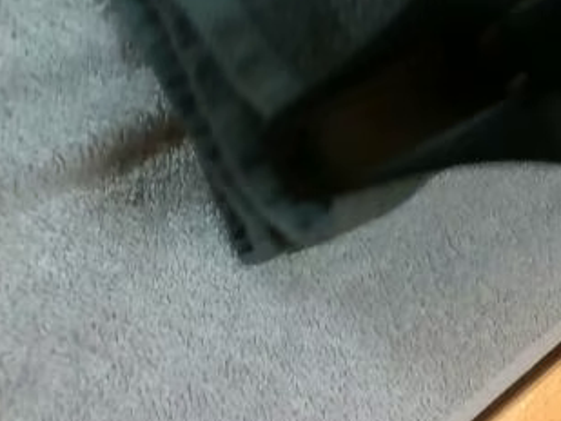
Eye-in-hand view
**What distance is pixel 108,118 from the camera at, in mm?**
It's about 332 millimeters away.

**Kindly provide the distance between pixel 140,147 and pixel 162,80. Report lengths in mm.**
The distance is about 22 millimeters.

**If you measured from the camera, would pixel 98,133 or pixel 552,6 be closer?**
Pixel 552,6, by the look of it.

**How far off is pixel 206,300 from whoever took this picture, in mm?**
About 338 millimeters from the camera.

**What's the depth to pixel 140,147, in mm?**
The camera is 336 millimeters from pixel 140,147.

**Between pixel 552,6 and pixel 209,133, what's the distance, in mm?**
approx 140 millimeters

